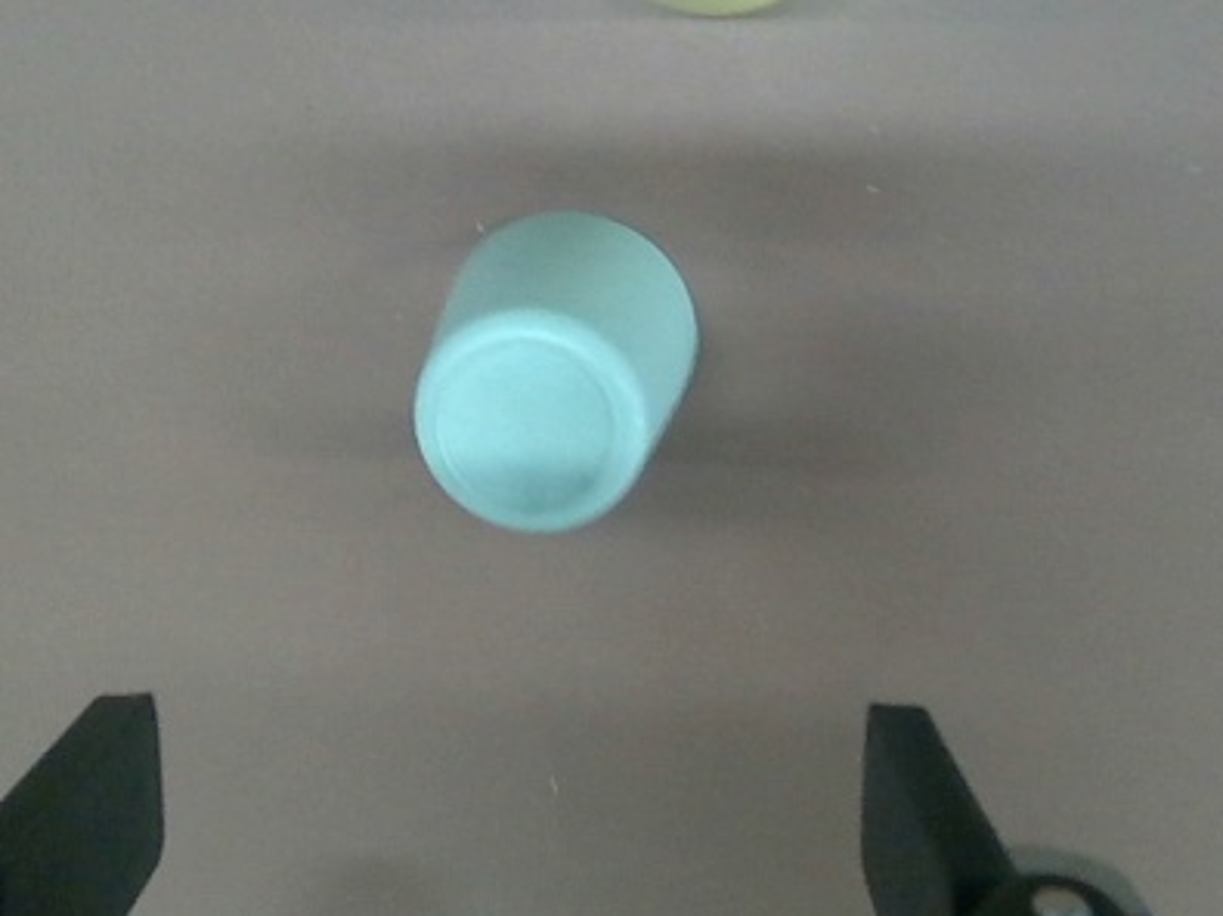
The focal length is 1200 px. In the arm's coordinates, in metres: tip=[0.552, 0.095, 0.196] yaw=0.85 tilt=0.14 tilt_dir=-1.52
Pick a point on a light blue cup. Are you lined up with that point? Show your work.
Light blue cup: at (565, 351)
Going straight down, the gripper lands at: (600, 445)
Gap right in the image ≈ -0.008 m
Gap up in the image ≈ 0.023 m
Image right, in the arm's axes = (cos(yaw), sin(yaw)) = (cos(0.85), sin(0.85)) = (0.660, 0.751)
Image up, in the arm's axes = (-sin(yaw), cos(yaw)) = (-0.751, 0.660)
Move = gap right * image right + gap up * image up = -0.008 * (0.660, 0.751) + 0.023 * (-0.751, 0.660) = (-0.023, 0.009) m
New position = tip + move = (0.552, 0.095) + (-0.023, 0.009) = (0.529, 0.104) m
Length of the move = sqrt((-0.023)^2 + 0.009^2) = 0.025 m
Lined up (within 0.02 m)? 0.025 >= 0.02, so no
